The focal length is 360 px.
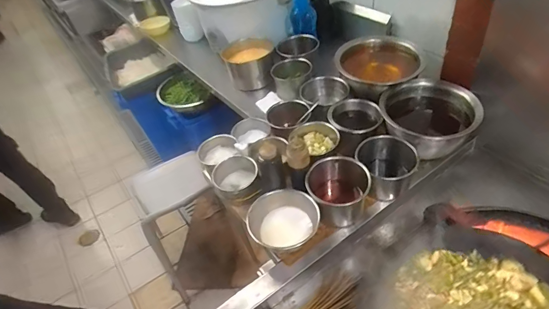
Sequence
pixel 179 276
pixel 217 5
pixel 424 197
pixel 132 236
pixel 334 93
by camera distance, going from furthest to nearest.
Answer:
pixel 132 236 > pixel 179 276 > pixel 217 5 > pixel 334 93 > pixel 424 197

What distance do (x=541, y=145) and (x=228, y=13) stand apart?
1.15 m

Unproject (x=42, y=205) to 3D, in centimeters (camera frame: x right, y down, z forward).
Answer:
(-131.0, 28.6, 206.5)

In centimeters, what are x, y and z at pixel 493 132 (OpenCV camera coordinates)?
(68.8, -7.0, 109.3)

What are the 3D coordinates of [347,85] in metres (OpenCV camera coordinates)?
(0.230, -0.216, 1.114)

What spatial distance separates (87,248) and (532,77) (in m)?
2.14

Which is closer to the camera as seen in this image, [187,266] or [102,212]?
[187,266]

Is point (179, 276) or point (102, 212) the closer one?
point (179, 276)

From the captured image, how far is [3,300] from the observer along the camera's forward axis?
1.23 m

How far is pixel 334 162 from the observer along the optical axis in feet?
3.05

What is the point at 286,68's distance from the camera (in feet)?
3.99

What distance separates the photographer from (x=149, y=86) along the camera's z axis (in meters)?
1.83

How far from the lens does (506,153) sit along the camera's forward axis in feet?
3.67

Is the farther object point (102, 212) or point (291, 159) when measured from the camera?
point (102, 212)

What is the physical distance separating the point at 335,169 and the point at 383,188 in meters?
0.14

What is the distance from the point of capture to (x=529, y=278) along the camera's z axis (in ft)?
2.08

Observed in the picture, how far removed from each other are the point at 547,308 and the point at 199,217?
1.66 metres

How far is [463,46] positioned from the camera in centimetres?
106.4

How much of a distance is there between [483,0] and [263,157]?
73.5 centimetres

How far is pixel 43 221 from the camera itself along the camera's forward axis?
204.0cm

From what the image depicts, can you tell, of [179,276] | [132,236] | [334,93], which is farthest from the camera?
[132,236]

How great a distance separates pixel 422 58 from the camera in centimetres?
114.8

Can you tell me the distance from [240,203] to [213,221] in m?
0.97
